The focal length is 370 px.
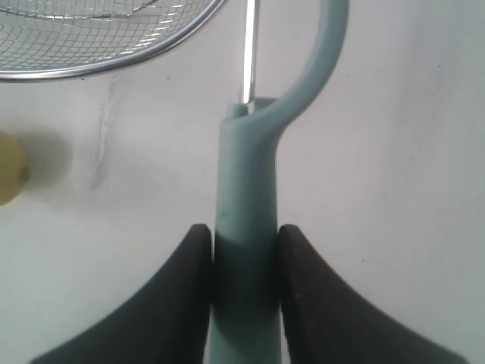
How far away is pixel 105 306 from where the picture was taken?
0.283 m

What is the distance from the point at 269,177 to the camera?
4.30 inches

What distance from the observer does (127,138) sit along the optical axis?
0.268 meters

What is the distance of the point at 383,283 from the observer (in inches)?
10.76

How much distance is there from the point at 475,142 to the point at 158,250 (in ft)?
0.770

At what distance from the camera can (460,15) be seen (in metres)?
0.247

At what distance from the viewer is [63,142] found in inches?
10.61

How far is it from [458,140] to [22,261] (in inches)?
12.76

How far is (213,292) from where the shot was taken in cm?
10.9

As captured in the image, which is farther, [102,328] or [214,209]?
[214,209]

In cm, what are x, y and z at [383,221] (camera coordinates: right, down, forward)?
(10.1, 4.0, 26.7)

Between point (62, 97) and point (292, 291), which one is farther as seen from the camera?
point (62, 97)

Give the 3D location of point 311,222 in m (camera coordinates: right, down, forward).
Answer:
(0.051, 0.042, 0.270)

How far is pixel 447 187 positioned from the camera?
262mm

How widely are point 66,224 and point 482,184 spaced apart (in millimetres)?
297

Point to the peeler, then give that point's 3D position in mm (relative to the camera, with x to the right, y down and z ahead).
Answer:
[246,174], at (1, 3, 106)

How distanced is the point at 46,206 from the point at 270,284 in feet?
0.749

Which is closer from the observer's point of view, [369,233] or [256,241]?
[256,241]

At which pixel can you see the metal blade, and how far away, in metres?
(248, 53), 0.257 metres
